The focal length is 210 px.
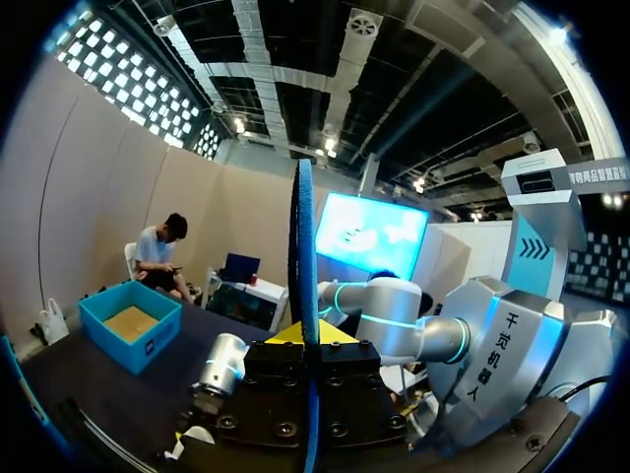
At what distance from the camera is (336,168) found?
7.25 metres

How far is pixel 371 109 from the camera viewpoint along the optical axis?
429.2 cm

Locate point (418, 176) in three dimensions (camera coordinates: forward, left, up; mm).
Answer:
(6279, -3631, 2213)

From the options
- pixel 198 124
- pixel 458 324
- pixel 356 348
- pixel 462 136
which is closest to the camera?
pixel 356 348

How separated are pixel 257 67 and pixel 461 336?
5038 millimetres

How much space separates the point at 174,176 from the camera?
207.7 centimetres

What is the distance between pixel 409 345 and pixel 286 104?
20.646 feet

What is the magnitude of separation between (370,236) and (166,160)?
246.1 centimetres

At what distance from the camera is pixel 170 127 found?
4324 mm

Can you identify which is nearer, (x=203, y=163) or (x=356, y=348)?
(x=356, y=348)

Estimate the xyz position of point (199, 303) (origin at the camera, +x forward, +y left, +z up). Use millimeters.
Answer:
(2055, 1305, -707)

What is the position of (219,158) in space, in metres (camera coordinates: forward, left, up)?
(7.267, 3.779, 3.324)

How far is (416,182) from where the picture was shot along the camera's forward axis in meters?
6.43

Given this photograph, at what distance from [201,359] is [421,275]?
7.676 ft

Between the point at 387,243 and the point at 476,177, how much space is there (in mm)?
5943

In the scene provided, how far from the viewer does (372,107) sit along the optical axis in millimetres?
4207

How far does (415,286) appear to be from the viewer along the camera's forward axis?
371 mm

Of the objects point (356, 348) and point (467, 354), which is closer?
point (356, 348)

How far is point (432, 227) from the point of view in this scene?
2.22 meters

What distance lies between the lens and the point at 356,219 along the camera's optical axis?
1965 mm

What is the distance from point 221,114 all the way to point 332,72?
4.50m

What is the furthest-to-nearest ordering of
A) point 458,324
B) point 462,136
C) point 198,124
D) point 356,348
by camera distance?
1. point 198,124
2. point 462,136
3. point 458,324
4. point 356,348
